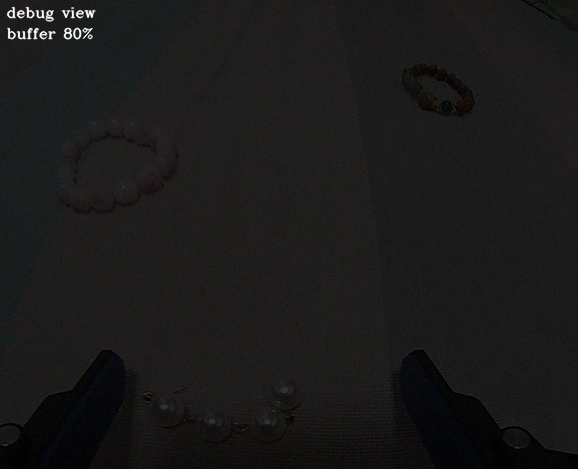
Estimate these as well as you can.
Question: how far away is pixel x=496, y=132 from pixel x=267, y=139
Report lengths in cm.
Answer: 14.7

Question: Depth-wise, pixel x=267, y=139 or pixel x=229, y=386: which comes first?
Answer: pixel x=229, y=386

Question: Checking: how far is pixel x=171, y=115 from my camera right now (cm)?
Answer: 21.6

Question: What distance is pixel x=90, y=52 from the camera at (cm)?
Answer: 28.6

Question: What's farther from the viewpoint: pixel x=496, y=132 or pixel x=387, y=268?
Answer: pixel x=496, y=132

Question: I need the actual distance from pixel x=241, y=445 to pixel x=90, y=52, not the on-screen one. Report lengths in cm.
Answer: 33.0

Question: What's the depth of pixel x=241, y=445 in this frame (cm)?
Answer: 11.2

